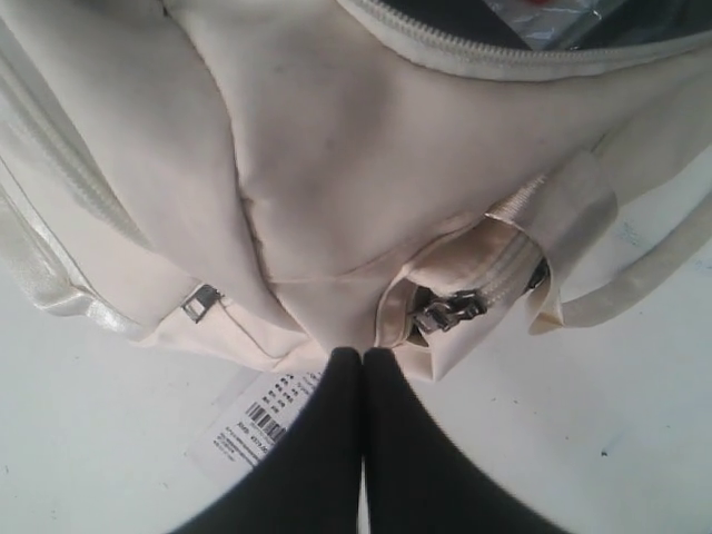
- pixel (570, 352) camera distance: 33 cm
- true distance pixel (570, 352) to pixel (137, 169): 28 cm
- point-to-point distance pixel (80, 461)–pixel (165, 193): 23 cm
